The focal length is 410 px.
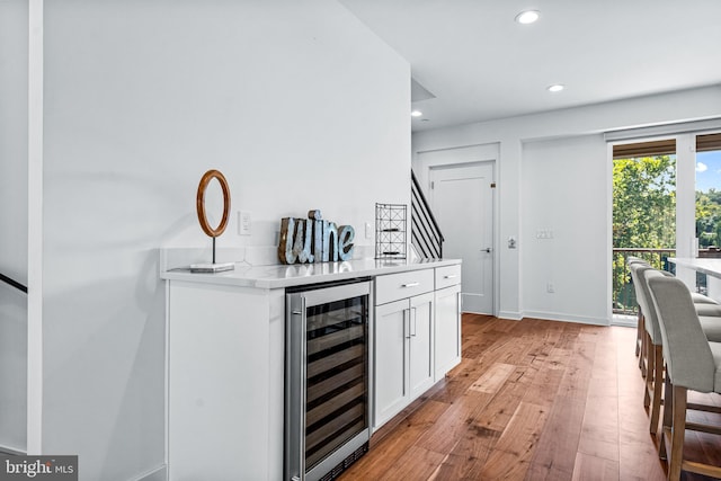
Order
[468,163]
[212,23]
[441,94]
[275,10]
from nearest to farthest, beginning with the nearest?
[212,23], [275,10], [441,94], [468,163]

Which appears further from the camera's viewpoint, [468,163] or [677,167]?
[468,163]

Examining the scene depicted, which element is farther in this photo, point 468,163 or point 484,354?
point 468,163

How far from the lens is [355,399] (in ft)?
6.00

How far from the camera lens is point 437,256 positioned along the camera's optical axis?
4.72m

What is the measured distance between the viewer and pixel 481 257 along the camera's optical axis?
5480 mm

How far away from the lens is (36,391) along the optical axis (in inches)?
50.8

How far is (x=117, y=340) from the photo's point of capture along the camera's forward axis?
1.47 metres

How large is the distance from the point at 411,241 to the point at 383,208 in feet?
2.33

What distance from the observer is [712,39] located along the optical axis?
3.09m

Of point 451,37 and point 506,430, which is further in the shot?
point 451,37

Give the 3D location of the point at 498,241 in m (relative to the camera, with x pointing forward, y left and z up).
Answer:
(5.27, -1.79, -0.01)

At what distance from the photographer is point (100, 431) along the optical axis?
1.43 m

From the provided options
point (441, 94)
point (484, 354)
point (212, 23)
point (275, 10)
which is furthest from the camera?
point (441, 94)

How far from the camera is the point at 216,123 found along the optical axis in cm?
184

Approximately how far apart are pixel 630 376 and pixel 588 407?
32.3 inches

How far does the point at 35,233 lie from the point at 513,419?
235cm

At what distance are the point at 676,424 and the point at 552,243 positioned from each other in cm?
378

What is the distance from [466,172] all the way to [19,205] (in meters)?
4.93

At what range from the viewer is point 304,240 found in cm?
221

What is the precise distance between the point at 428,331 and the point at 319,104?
5.09 feet

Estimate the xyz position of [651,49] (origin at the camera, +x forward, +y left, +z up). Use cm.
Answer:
(324, -232, 153)

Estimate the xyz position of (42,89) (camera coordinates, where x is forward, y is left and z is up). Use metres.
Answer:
(1.28, 1.00, 0.48)
